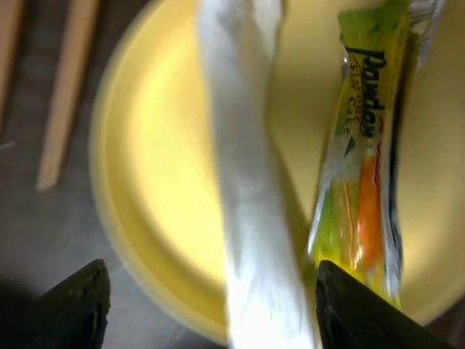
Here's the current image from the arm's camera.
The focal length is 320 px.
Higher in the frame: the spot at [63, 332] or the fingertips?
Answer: The fingertips are higher in the frame.
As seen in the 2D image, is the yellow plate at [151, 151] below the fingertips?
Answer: No.
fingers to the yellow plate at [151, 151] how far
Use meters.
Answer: 0.086 meters in a straight line.
